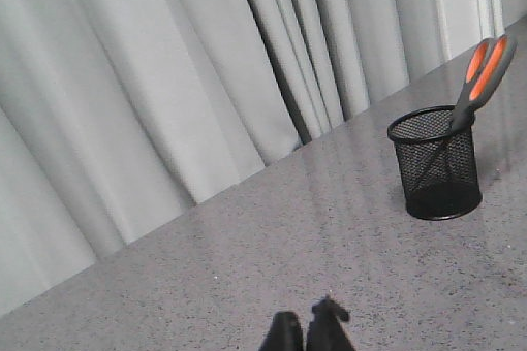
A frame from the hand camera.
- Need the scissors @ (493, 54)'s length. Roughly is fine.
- 93 mm.
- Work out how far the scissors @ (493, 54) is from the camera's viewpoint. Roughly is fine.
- 506 mm.
